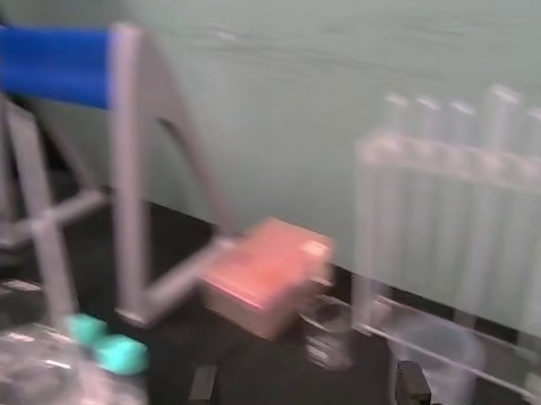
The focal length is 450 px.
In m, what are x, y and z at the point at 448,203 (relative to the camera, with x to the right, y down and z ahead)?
(0.265, 0.001, 0.654)

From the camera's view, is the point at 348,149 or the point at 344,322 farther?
the point at 348,149

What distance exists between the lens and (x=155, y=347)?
0.425 m

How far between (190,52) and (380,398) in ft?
2.409

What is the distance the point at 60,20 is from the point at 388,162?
1076 millimetres

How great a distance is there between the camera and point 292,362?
0.391m

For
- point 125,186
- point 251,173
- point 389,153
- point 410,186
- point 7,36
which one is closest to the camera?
point 389,153

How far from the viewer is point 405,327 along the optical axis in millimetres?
326

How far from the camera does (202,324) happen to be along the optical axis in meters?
0.446

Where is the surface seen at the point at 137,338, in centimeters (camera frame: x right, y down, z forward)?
(-13.2, 13.5, 43.9)

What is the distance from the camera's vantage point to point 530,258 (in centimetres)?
58.1

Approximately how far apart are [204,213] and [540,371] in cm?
86.2

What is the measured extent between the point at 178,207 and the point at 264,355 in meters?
0.818

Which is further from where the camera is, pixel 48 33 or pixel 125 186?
pixel 48 33

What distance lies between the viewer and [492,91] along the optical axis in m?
0.553

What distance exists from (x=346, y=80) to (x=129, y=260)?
0.437m

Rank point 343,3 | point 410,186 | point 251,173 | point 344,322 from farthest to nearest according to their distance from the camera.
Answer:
point 251,173 → point 410,186 → point 343,3 → point 344,322

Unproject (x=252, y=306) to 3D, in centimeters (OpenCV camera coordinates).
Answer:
(-1.6, 9.4, 40.1)

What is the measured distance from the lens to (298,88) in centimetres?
75.0

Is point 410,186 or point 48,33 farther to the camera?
point 410,186

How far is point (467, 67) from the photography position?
56.8cm

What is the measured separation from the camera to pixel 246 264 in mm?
436

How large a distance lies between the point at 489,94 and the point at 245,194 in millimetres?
532
